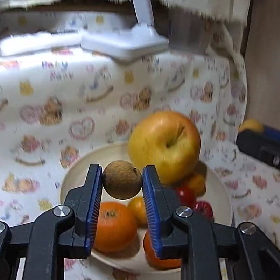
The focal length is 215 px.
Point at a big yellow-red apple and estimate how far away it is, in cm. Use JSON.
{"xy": [165, 146], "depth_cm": 24.1}
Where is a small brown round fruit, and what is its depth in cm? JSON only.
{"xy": [123, 179], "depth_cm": 11.9}
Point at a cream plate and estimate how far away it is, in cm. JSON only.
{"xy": [222, 198], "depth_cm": 22.4}
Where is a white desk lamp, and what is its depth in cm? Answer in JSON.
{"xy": [126, 44], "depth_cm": 25.8}
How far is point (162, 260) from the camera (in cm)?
14.8
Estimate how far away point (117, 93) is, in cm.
28.8
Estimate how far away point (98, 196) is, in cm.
10.0
